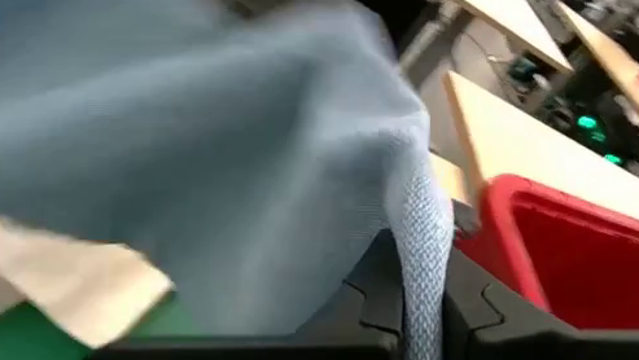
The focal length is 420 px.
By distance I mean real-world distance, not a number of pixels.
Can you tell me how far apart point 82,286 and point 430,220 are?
30.0 cm

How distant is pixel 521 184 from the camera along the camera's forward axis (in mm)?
305

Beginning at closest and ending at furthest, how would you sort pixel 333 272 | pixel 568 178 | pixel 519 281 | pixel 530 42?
pixel 333 272
pixel 519 281
pixel 568 178
pixel 530 42

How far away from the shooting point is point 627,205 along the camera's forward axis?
0.896 metres

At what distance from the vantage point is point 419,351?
0.069 m

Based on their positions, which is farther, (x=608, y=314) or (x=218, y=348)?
(x=608, y=314)

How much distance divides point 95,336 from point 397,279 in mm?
290

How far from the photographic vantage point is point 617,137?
2.655m

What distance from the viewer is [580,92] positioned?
2988 mm

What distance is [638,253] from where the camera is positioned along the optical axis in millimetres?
359

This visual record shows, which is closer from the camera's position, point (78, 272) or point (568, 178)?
point (78, 272)

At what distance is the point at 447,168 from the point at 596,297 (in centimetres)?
31.0

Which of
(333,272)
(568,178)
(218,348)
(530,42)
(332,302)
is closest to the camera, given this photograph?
(218,348)

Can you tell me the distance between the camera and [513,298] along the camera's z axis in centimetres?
6.4

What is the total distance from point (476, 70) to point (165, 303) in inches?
136.84

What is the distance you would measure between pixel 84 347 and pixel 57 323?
0.099 ft

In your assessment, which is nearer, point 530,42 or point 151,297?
point 151,297

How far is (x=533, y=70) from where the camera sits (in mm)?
3312

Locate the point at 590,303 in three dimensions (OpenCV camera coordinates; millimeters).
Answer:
(290, 133, 418)

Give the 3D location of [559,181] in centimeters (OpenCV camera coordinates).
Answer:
(48.5, 0.4, 79.9)

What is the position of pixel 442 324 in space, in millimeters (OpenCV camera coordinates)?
(21, 24, 69)

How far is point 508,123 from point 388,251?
885mm

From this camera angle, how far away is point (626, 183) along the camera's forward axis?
99.2 centimetres
